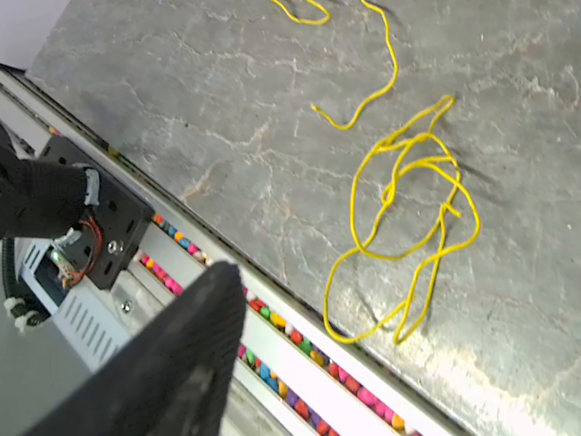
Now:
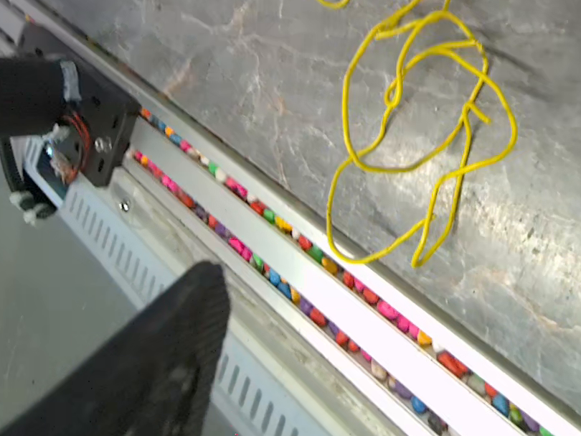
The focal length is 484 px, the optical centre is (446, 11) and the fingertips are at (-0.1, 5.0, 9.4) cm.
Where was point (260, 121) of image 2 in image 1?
[267, 225]
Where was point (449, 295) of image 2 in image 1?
[422, 375]
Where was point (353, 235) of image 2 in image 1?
[344, 321]
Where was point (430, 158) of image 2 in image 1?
[410, 253]
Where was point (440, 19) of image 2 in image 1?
[426, 139]
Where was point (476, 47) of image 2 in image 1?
[452, 161]
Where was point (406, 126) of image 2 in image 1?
[393, 227]
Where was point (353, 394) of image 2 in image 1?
out of view
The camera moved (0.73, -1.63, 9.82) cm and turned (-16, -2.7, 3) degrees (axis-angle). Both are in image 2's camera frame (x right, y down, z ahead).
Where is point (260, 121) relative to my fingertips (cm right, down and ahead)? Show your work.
Match in image 1: (267, 225)
Lens distortion: small
Corrected for the turn = (267, 225) rotated by (16, 2.7, -3) degrees = (312, 83)
Disparity in x = 312 - 260 = 52 px
Pixels from centre = 312 - 446 = -134 px
Depth = (focal length * move right - pixels from centre * move ahead) / disparity = (484 * 0.73 - (-134) * 9.82) / 52 = (353.32 - (-1315.88)) / 52 = 1669.2 / 52 = 32.1 cm
Right of the camera ~ -12.4 cm
Down from the camera ~ 6.8 cm
Offset = (right, down, depth) - fingertips = (-12.4, 6.8, 32.1) - (-0.1, 5.0, 9.4) = (-12.3, 1.8, 22.7) cm
Is that point where the fingertips would close? no
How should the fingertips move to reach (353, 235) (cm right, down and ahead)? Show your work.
Match in image 1: (344, 321)
Lens distortion: small, but non-square pixels can throw off triangulation
Estimated depth ~ 28.4 cm
Right of the camera ~ -5.5 cm
Down from the camera ~ 12.3 cm
Offset = (right, down, depth) - fingertips = (-5.5, 12.3, 28.4) - (-0.1, 5.0, 9.4) = (-5.4, 7.3, 19.0) cm
Is that point where the fingertips would close? no
